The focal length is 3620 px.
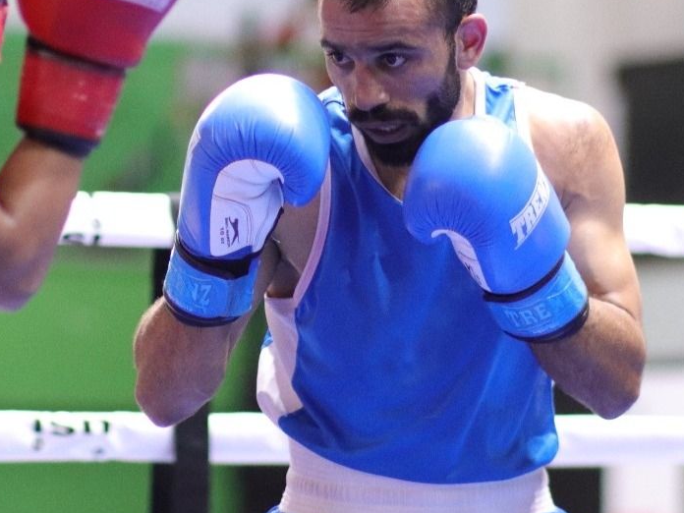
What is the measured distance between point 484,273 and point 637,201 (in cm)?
1060

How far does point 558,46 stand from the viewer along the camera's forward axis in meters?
17.7

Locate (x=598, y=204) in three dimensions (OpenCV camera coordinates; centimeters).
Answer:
(30, -6, 428)

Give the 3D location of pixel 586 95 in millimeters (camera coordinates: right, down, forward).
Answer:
(1182, -779, 17579)

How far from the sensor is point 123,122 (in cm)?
1518

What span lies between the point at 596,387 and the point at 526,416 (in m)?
0.15

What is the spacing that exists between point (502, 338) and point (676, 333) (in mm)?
10735

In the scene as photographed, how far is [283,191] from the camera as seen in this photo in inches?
154

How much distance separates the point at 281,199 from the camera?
3.95 m

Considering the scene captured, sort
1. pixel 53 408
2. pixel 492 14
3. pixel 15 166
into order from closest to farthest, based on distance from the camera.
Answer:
1. pixel 15 166
2. pixel 53 408
3. pixel 492 14

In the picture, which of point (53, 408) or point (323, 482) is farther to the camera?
point (53, 408)

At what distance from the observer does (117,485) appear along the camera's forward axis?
14.8 meters

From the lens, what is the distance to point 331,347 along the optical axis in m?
4.11

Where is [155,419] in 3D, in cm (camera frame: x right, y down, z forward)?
(-21, 19, 417)

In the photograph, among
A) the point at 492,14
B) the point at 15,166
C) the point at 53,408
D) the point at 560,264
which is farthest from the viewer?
the point at 492,14

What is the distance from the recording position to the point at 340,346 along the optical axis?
4102mm

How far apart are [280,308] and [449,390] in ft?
0.82

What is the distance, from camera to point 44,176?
127 inches

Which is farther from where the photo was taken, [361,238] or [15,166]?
[361,238]

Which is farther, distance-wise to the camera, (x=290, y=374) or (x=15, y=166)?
(x=290, y=374)

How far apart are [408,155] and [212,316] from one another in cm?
35

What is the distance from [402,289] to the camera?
411 centimetres

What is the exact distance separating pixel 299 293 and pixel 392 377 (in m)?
0.15
